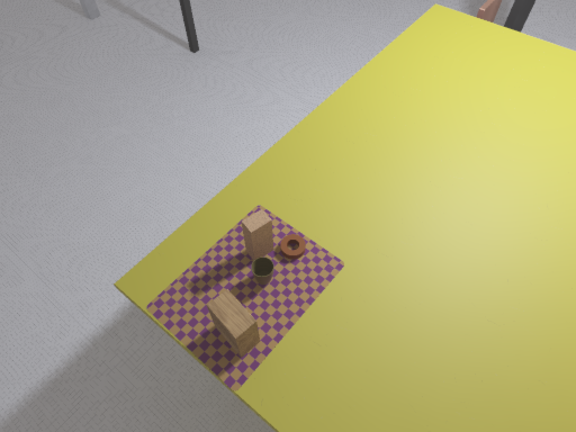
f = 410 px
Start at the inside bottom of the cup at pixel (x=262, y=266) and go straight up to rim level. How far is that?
2 inches

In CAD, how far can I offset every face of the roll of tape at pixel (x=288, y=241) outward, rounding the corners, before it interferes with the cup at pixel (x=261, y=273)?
2 inches

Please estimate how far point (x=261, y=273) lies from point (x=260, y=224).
6 inches

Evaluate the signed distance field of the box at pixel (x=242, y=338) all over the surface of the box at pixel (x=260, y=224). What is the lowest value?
5 inches

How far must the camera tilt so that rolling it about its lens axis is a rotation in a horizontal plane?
36 degrees

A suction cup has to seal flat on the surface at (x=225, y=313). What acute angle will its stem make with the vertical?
1 degree

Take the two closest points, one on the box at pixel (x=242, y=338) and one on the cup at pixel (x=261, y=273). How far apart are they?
3 inches

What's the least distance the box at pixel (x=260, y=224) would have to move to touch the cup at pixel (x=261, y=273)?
1 inch

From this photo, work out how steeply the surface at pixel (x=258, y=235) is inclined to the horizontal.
89 degrees

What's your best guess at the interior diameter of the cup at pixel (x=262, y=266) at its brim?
2 inches

